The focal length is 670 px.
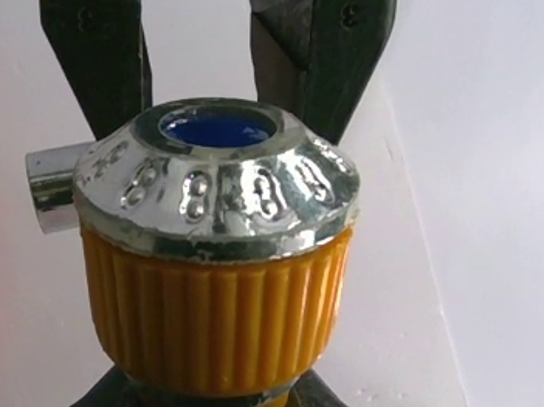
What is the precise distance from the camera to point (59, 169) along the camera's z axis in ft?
0.740

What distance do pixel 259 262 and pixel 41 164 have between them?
0.531 ft

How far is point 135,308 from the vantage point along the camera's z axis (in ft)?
0.303

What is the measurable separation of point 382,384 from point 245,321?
721mm

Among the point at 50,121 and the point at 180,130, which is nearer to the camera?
the point at 180,130

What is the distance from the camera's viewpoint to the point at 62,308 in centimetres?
69.8

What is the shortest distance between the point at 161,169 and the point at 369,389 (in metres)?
0.724

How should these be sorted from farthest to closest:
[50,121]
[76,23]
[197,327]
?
[50,121]
[76,23]
[197,327]

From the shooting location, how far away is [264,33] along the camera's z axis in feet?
0.642

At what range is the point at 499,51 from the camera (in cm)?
82.6

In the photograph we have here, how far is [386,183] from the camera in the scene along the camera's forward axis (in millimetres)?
787

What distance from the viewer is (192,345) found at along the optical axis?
92 mm

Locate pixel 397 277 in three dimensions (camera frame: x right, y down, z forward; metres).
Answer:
(0.144, 0.088, 0.784)

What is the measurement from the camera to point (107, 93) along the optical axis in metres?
0.162

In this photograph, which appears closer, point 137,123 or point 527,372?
point 137,123

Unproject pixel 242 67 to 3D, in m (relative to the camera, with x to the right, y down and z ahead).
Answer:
(-0.034, -0.148, 0.756)

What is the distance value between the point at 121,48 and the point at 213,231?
87 millimetres

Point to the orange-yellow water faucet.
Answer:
[216,293]
